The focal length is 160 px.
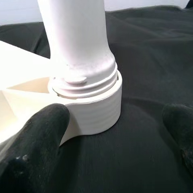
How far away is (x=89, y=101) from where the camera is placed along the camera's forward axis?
4.00 inches

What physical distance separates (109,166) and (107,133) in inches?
1.05

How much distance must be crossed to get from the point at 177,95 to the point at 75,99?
0.105 m

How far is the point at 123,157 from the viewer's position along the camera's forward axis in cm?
10.8

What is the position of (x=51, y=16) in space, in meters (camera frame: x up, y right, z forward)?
(0.041, -0.023, 0.084)

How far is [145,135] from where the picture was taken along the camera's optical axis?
4.66 inches

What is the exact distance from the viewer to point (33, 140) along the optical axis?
6.4 centimetres

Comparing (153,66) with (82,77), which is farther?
(153,66)

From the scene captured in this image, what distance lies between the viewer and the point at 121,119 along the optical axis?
0.440 feet

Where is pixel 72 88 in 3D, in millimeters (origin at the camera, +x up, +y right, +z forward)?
(5, -15, 100)

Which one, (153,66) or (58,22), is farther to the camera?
(153,66)

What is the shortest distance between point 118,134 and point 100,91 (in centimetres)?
4.1

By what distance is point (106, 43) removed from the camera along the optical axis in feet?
0.329

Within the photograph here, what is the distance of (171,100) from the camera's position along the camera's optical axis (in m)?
0.149

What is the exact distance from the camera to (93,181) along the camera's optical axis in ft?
0.320

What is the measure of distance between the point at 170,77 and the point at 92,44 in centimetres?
12.3

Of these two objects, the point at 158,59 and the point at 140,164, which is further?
the point at 158,59

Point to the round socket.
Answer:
[91, 109]
